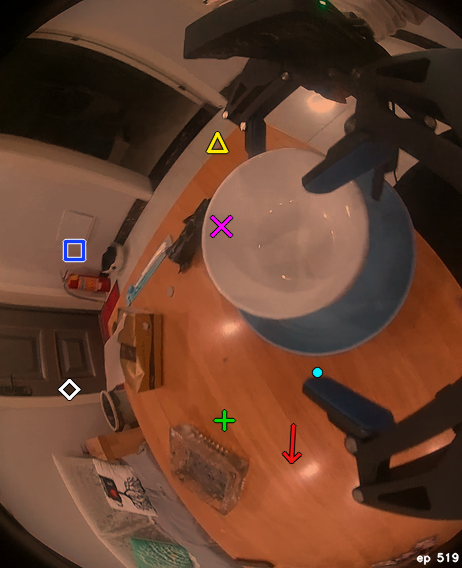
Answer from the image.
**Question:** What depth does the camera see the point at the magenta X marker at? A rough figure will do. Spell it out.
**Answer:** one hundred seventy millimetres

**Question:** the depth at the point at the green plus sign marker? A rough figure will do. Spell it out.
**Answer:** two hundred eighty-nine millimetres

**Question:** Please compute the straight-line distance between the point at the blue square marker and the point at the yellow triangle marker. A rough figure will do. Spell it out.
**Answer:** one thousand four hundred eight millimetres

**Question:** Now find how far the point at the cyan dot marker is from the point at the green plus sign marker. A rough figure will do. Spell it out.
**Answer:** one hundred seventy-two millimetres

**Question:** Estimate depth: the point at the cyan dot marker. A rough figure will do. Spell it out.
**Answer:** two hundred nineteen millimetres

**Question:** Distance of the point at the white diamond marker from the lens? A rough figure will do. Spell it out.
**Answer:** one thousand two hundred thirty-four millimetres

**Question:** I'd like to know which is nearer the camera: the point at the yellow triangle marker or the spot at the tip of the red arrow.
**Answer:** the spot at the tip of the red arrow

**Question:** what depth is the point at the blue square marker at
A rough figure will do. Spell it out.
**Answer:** one thousand four hundred nine millimetres

